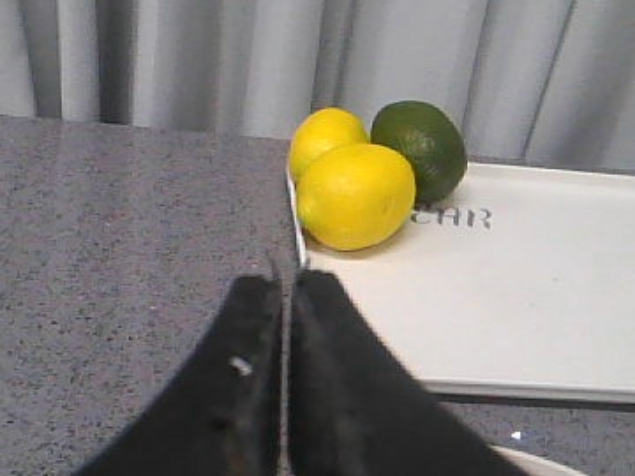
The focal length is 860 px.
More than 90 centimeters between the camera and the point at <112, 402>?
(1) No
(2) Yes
1
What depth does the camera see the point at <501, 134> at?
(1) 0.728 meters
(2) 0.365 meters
1
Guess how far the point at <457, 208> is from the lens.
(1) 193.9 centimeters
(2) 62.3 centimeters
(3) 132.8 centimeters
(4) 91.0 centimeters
2
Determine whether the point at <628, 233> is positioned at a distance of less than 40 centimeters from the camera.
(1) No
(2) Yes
1
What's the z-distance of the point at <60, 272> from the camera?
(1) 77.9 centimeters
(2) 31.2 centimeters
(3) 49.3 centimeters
3
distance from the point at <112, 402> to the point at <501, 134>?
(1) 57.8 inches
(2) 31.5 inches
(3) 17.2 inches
3
